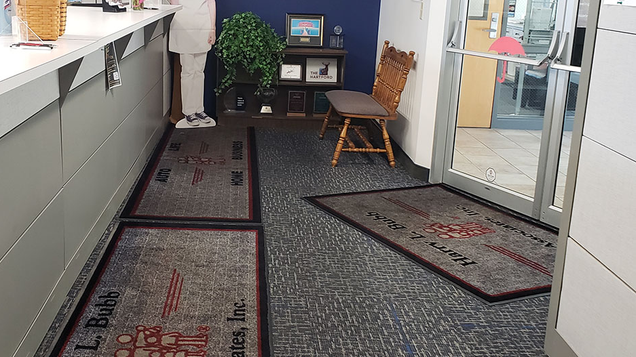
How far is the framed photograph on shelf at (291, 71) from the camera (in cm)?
605.5
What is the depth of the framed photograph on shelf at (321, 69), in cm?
609.8
